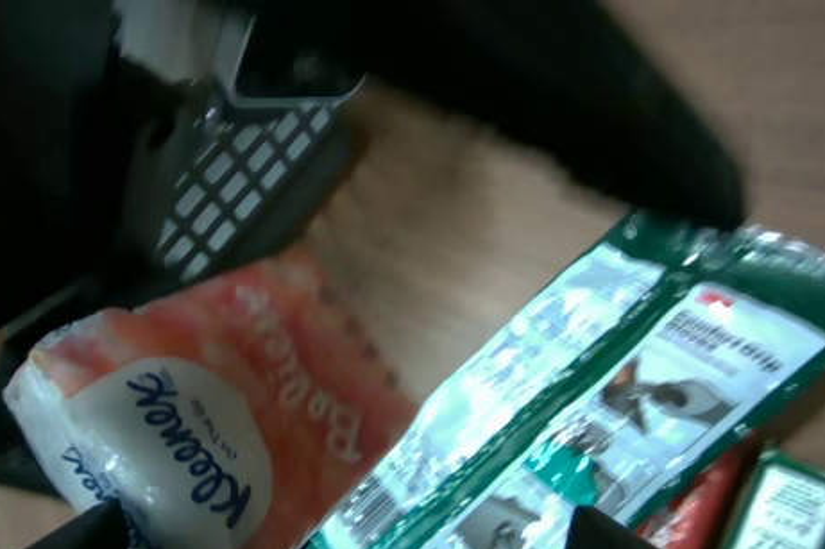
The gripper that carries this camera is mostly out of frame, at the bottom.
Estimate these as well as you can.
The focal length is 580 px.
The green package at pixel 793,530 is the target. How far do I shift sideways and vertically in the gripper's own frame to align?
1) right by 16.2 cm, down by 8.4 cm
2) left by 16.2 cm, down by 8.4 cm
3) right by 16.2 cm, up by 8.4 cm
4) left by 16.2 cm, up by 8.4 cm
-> 1)
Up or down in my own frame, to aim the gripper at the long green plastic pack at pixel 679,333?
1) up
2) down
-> 2)
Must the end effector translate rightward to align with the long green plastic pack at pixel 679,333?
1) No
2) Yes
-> 2)
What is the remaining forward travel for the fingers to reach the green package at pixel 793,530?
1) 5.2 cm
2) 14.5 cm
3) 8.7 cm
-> 3)
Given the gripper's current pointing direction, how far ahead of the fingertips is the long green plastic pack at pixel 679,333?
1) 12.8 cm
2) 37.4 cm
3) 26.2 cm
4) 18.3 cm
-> 4)
